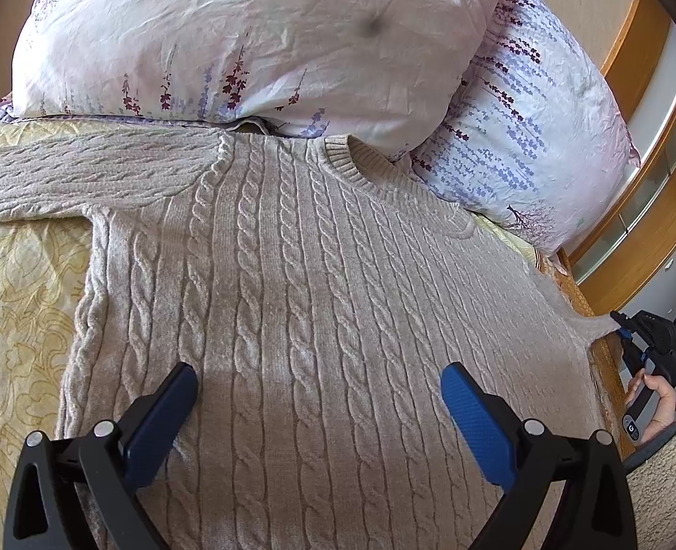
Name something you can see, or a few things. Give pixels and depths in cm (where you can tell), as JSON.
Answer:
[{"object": "beige cable-knit sweater", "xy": [303, 299]}, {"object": "pillows", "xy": [275, 51], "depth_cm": 18.8}]

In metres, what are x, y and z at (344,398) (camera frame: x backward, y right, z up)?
(-0.126, 0.003, -0.057)

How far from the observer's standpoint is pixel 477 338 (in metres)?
0.21

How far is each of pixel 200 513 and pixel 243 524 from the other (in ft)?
0.05

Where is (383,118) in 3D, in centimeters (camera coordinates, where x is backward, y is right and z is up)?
(-27.1, 4.8, 16.2)

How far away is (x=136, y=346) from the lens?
0.10 metres

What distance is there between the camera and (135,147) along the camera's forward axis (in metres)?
0.18

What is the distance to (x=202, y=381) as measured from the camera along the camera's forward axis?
0.341 ft

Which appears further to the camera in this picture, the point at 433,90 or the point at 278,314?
the point at 433,90

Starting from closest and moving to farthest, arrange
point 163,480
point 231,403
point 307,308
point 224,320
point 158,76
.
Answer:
1. point 163,480
2. point 231,403
3. point 224,320
4. point 307,308
5. point 158,76

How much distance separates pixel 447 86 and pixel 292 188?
0.744 feet

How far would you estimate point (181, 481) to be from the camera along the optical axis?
7.2 centimetres

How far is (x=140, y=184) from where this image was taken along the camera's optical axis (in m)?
0.15

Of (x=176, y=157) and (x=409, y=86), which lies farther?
(x=409, y=86)

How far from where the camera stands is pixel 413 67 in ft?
0.78

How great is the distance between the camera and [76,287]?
10.2cm

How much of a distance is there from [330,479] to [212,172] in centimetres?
19.9

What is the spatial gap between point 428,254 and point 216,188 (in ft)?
0.60
